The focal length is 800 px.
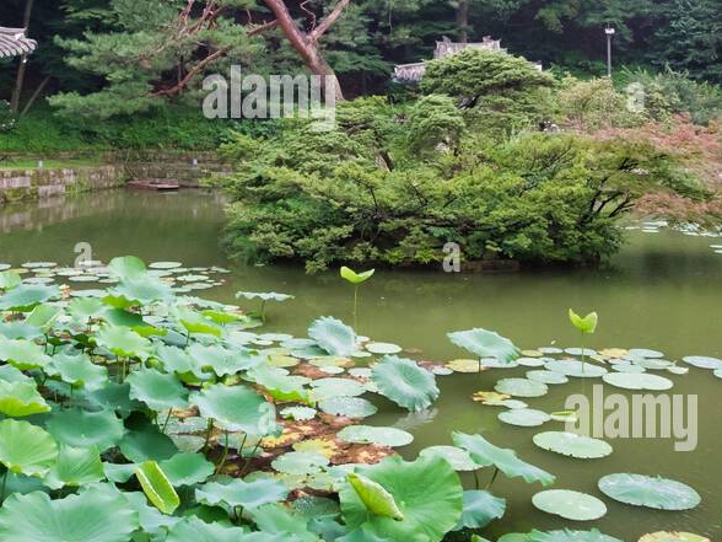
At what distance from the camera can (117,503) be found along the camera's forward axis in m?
2.24

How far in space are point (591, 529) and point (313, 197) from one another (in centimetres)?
525

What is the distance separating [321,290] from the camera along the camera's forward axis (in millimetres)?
7307

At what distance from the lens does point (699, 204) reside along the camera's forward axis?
27.2 feet

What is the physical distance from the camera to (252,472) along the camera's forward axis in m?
3.41

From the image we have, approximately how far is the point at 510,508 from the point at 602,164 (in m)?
5.27

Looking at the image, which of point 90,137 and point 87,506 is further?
point 90,137

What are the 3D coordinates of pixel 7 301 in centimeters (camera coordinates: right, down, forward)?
(-201, 18, 444)

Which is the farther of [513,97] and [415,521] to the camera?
[513,97]

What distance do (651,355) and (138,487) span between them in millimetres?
3596

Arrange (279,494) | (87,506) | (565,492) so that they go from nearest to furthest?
1. (87,506)
2. (279,494)
3. (565,492)

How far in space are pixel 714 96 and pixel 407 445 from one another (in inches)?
826

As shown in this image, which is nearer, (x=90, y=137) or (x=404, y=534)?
(x=404, y=534)

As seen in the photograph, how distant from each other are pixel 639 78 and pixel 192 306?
20232 millimetres

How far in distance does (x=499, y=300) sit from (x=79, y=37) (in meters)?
20.0

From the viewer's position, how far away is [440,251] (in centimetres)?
809

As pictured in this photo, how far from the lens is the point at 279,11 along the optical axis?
16.1 metres

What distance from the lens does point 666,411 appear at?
177 inches

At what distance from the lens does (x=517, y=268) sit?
8537 mm

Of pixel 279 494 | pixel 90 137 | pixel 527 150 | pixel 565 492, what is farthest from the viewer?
pixel 90 137

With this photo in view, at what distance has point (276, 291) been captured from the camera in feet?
23.7

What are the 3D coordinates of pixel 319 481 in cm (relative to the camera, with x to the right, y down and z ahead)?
(-18, 81, 332)

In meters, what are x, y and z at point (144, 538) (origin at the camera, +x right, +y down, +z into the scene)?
(-0.71, 0.85, 2.67)
